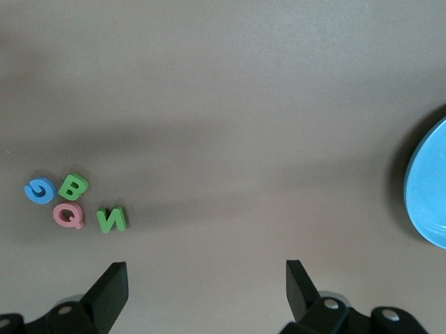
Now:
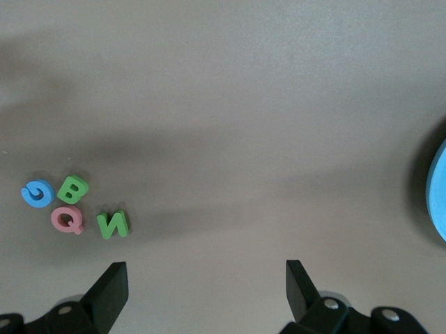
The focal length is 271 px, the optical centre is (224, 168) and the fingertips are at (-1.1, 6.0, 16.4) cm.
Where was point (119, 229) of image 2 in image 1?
[118, 224]
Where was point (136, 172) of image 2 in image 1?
[134, 170]
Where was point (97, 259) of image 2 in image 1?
[96, 253]
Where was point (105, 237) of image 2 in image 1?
[104, 231]
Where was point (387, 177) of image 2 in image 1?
[370, 172]
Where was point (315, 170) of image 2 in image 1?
[305, 164]
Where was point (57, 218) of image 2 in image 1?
[59, 214]
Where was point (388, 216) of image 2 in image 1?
[370, 209]
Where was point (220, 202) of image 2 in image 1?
[215, 194]
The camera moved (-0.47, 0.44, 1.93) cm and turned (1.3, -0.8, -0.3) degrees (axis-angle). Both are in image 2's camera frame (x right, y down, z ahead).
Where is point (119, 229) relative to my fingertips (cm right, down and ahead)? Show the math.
Same point in image 1: (118, 224)
Lens distortion: small
Corrected for the turn = (118, 224) rotated by (-1.3, 0.8, 0.3) degrees = (122, 230)
Disparity in x = 122 - 119 = 3 px, too small to triangulate
Depth by eye ≈ 31.3 cm
Right of the camera = (x - centre x) * depth / focal length = (119 - 224) * 31.3 / 271 = -12.1 cm
Down from the camera = (y - centre y) * depth / focal length = (229 - 168) * 31.3 / 271 = 7.0 cm
Offset = (right, down, depth) - fingertips = (-12.1, 7.0, 31.3) - (-1.1, 6.0, 16.4) = (-11.0, 1.0, 14.9) cm
Would closing now pinch that exact spot? no
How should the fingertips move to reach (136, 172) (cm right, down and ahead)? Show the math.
Same point in image 1: (134, 170)
Lens distortion: small
Corrected for the turn = (134, 170) rotated by (-1.3, 0.8, 0.3) degrees = (138, 176)
Disparity in y = 176 - 172 = 4 px, too small to triangulate
Depth by eye ≈ 30.3 cm
Right of the camera = (x - centre x) * depth / focal length = (136 - 224) * 30.3 / 271 = -9.8 cm
Down from the camera = (y - centre y) * depth / focal length = (172 - 168) * 30.3 / 271 = 0.4 cm
Offset = (right, down, depth) - fingertips = (-9.8, 0.4, 30.3) - (-1.1, 6.0, 16.4) = (-8.7, -5.6, 13.9) cm
Would closing now pinch that exact spot? no
